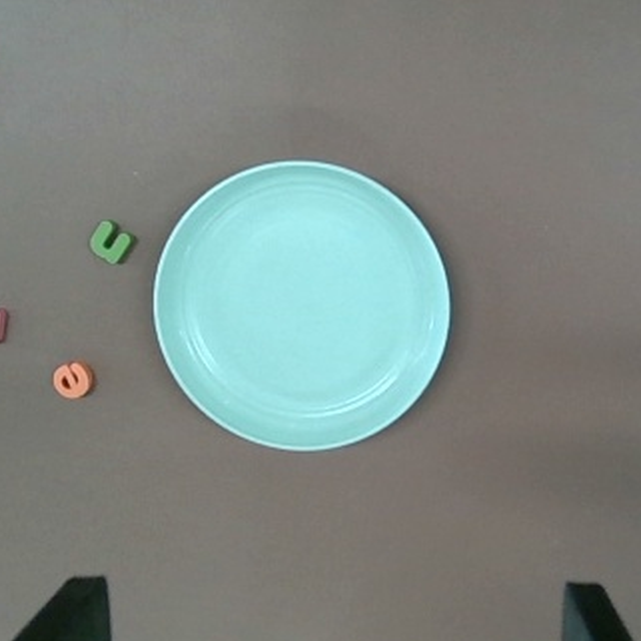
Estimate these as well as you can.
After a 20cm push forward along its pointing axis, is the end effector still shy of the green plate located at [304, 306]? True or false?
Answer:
true
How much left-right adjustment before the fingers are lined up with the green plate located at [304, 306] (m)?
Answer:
0.048 left
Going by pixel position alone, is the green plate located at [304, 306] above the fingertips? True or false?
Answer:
true
